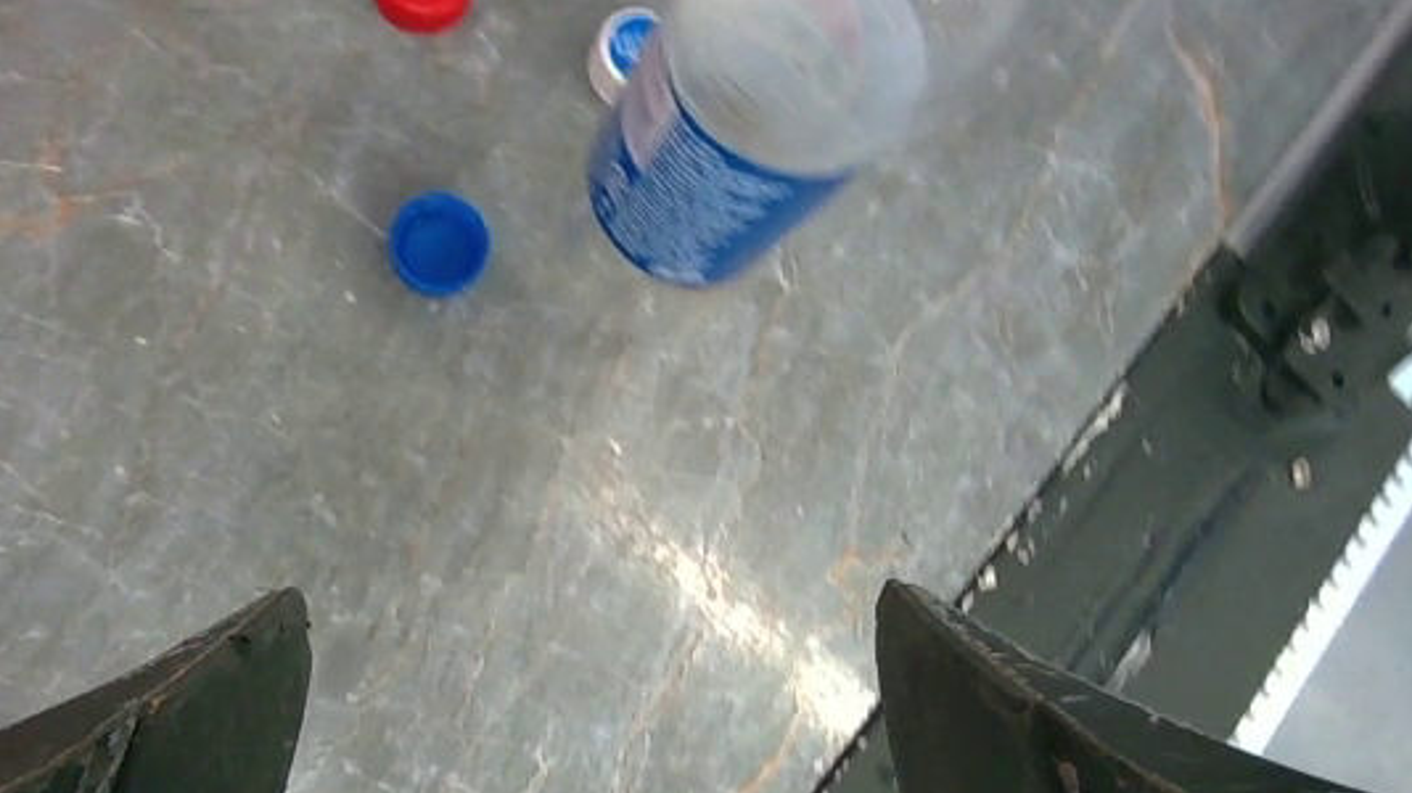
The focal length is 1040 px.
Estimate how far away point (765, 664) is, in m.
0.341
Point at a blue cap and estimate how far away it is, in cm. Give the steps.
Position in the image: (440, 236)
Edges: (415, 197), (462, 289)
Size in the image = sqrt((462 - 415)^2 + (289 - 197)^2) = 103 px
Real size: about 3.2 cm
Distance = focal length * real size / size in the image = 1040 * 3.2 / 103 = 32.3 cm
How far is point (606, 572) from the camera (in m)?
0.332
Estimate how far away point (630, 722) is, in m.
0.329
